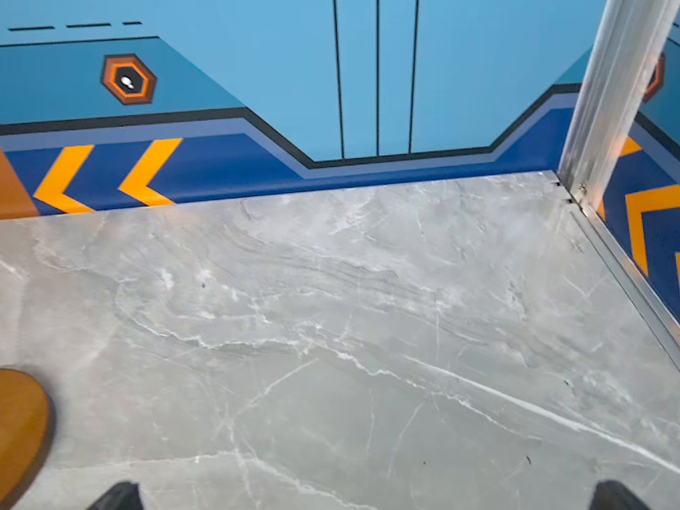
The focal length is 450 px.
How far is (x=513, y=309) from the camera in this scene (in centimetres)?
35.1

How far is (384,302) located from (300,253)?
92 mm

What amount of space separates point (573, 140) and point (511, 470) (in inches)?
14.07

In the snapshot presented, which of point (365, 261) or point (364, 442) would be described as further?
point (365, 261)

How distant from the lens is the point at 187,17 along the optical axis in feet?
1.268

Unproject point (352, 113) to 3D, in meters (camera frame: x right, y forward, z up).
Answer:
(0.014, 0.452, 0.134)

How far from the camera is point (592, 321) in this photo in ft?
1.108

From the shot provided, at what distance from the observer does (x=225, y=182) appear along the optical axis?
491 mm

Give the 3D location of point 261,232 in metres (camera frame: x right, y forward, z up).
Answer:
(-0.072, 0.431, 0.020)

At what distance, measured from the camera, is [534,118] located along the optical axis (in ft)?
1.540

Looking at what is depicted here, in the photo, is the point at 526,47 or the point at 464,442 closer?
the point at 464,442

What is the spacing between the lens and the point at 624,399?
0.293 meters

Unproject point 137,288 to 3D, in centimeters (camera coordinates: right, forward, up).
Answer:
(-16.7, 39.1, -2.5)

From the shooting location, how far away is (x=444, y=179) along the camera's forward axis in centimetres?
50.7

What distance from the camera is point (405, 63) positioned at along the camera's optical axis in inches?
16.64

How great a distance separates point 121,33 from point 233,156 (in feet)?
0.444

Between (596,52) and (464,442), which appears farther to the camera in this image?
(596,52)

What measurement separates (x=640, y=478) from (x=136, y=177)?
1.604 feet

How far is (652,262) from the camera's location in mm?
418

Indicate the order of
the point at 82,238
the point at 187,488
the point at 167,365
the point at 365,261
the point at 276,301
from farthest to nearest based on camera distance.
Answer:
1. the point at 82,238
2. the point at 365,261
3. the point at 276,301
4. the point at 167,365
5. the point at 187,488

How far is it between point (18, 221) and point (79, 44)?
0.582 feet

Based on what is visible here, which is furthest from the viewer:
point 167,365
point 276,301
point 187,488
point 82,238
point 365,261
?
point 82,238

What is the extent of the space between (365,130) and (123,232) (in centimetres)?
25.1
